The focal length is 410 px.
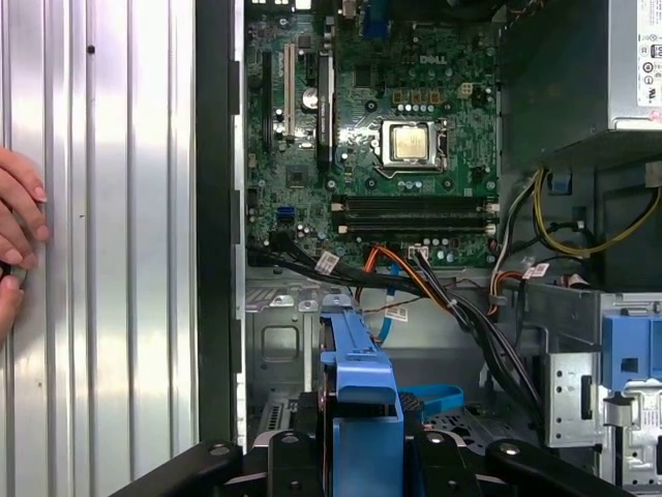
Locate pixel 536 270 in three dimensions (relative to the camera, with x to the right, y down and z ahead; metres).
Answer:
(0.172, 0.014, 0.339)

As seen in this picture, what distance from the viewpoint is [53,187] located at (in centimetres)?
40.6

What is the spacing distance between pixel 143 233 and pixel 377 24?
0.307 metres

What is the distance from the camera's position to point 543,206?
42.0 centimetres

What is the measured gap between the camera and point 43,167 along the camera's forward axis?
1.329 feet

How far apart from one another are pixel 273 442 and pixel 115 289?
0.362 metres

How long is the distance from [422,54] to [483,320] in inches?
10.37

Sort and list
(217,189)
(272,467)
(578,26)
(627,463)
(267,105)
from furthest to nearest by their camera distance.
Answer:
(267,105) > (578,26) > (627,463) > (217,189) > (272,467)

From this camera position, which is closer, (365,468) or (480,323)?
(365,468)

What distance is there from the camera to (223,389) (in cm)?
24.0

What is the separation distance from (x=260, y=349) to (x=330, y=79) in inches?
10.27

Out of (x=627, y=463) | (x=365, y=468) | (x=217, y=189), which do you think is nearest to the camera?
(x=365, y=468)

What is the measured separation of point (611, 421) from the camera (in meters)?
0.263

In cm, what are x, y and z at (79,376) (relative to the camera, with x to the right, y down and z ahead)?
(-25.2, 12.3, 40.9)

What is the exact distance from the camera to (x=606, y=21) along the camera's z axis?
0.268 meters

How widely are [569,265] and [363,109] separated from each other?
256mm

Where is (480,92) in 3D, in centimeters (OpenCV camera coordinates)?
(15.1, -16.1, 40.6)

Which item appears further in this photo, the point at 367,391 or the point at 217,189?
the point at 217,189

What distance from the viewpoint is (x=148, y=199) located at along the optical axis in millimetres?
412

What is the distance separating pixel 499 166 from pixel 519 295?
14.4cm

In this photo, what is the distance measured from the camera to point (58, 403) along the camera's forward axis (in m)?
0.408

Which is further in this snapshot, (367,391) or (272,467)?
(367,391)

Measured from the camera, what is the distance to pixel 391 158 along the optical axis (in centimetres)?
39.9
